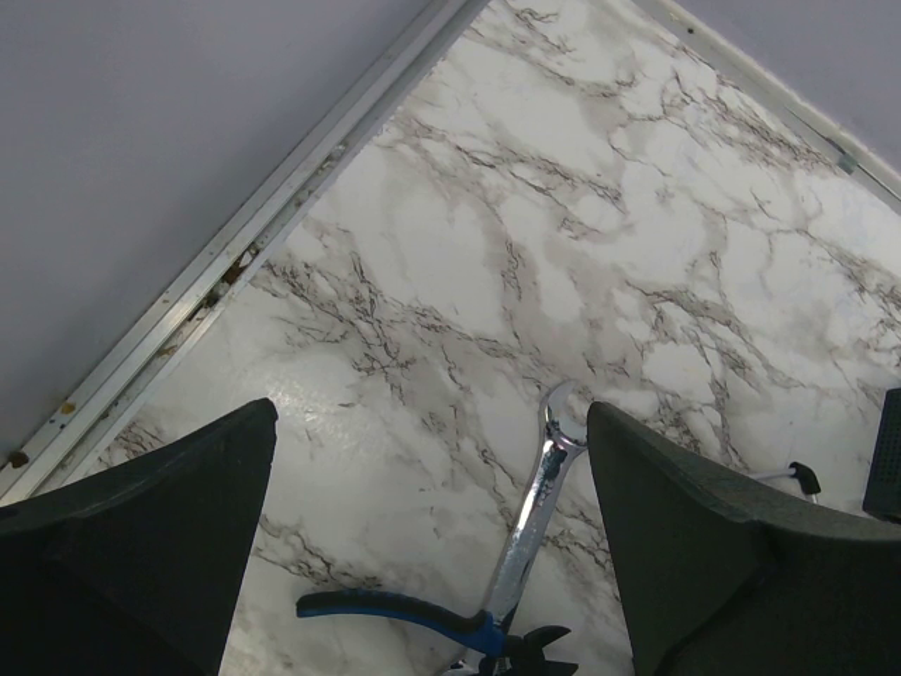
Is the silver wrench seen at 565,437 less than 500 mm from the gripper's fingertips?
Yes.
